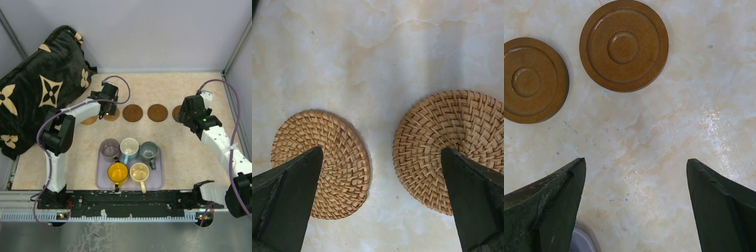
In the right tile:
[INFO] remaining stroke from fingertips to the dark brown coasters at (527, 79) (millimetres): 155
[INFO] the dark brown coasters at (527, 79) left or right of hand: left
